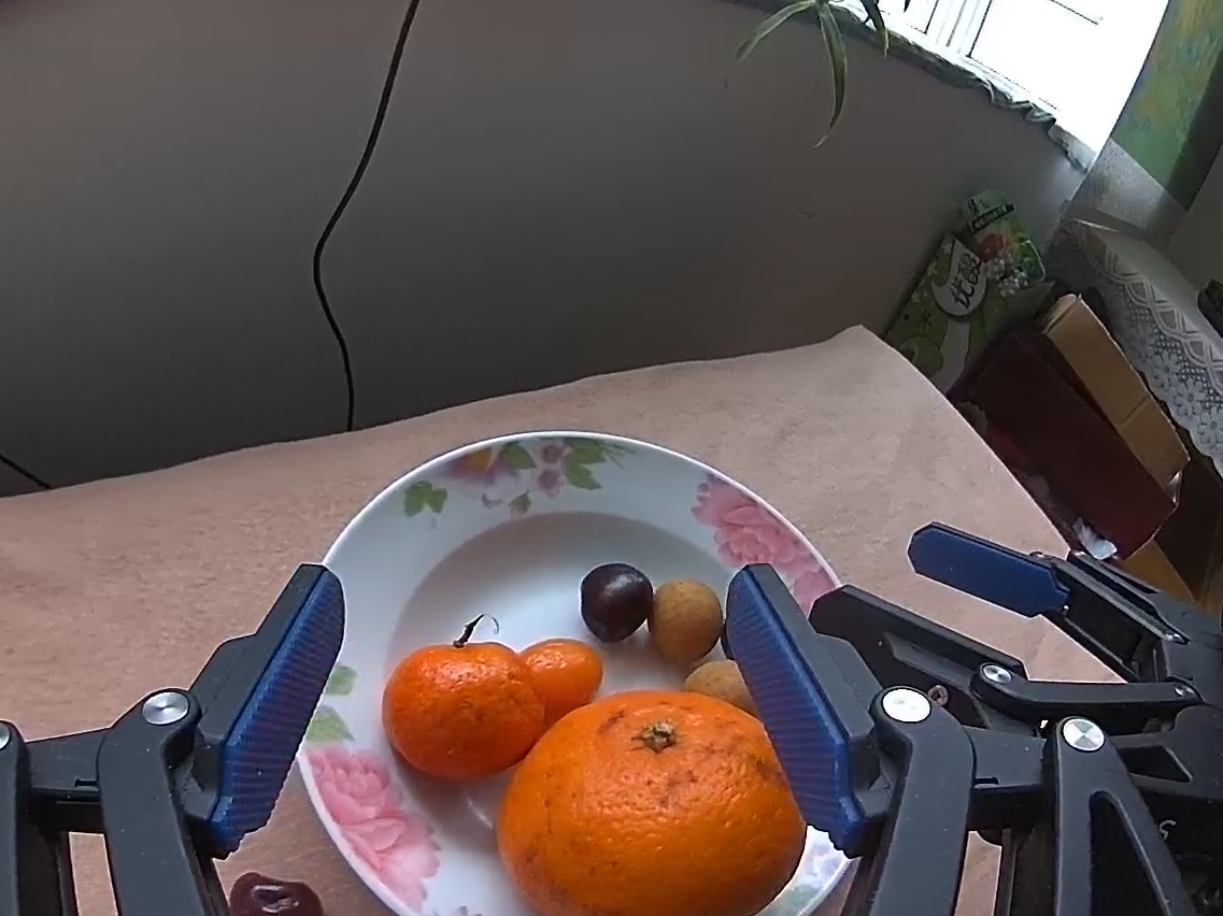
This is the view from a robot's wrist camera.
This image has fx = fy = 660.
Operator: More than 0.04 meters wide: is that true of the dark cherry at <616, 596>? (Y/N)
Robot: N
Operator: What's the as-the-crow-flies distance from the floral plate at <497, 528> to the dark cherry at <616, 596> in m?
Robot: about 0.045 meters
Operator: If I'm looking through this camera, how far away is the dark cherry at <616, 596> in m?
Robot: about 0.199 meters
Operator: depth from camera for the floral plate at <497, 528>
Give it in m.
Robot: about 0.215 meters
